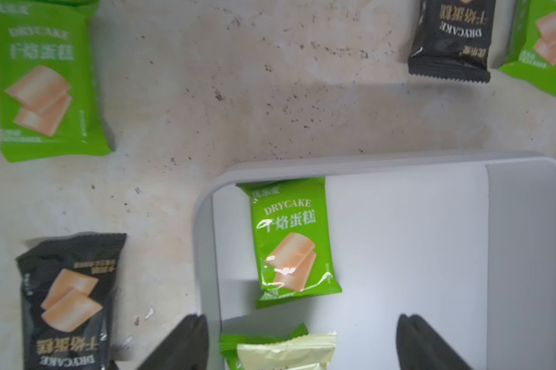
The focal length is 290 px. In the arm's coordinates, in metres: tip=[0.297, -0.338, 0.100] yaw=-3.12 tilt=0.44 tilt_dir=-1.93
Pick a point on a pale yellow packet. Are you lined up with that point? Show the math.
Pale yellow packet: at (285, 368)
Going straight down, the gripper lands at: (271, 250)
Gap right in the image ~ 0.006 m
Gap up in the image ~ -0.057 m
Image right, in the arm's axes = (cos(yaw), sin(yaw)) = (cos(-3.12), sin(-3.12)) = (-1.000, -0.022)
Image up, in the arm's axes = (-sin(yaw), cos(yaw)) = (0.022, -1.000)
Move = gap right * image right + gap up * image up = 0.006 * (-1.000, -0.022) + (-0.057) * (0.022, -1.000) = (-0.007, 0.057) m
Target = tip + move = (0.297, -0.338) + (-0.007, 0.057) = (0.290, -0.281) m
Length of the move = sqrt((-0.007)**2 + 0.057**2) = 0.057 m
Lined up (within 0.02 m)? 0.057 >= 0.02, so no
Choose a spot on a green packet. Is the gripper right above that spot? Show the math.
Green packet: at (292, 240)
Going straight down, the gripper lands at: (271, 250)
Gap right in the image ~ 0.011 m
Gap up in the image ~ 0.004 m
Image right, in the arm's axes = (cos(yaw), sin(yaw)) = (cos(-3.12), sin(-3.12)) = (-1.000, -0.022)
Image up, in the arm's axes = (-sin(yaw), cos(yaw)) = (0.022, -1.000)
Move = gap right * image right + gap up * image up = 0.011 * (-1.000, -0.022) + 0.004 * (0.022, -1.000) = (-0.011, -0.004) m
Target = tip + move = (0.297, -0.338) + (-0.011, -0.004) = (0.286, -0.342) m
Length of the move = sqrt((-0.011)**2 + (-0.004)**2) = 0.012 m
Lined up (within 0.02 m)? 0.012 < 0.02, so yes
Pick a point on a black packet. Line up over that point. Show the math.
Black packet: at (68, 306)
Going straight down, the gripper lands at: (271, 250)
Gap right in the image ~ -0.110 m
Gap up in the image ~ -0.032 m
Image right, in the arm's axes = (cos(yaw), sin(yaw)) = (cos(-3.12), sin(-3.12)) = (-1.000, -0.022)
Image up, in the arm's axes = (-sin(yaw), cos(yaw)) = (0.022, -1.000)
Move = gap right * image right + gap up * image up = -0.110 * (-1.000, -0.022) + (-0.032) * (0.022, -1.000) = (0.109, 0.034) m
Target = tip + move = (0.297, -0.338) + (0.109, 0.034) = (0.406, -0.304) m
Length of the move = sqrt(0.109**2 + 0.034**2) = 0.114 m
Lined up before moving (within 0.02 m)? 0.114 >= 0.02, so no
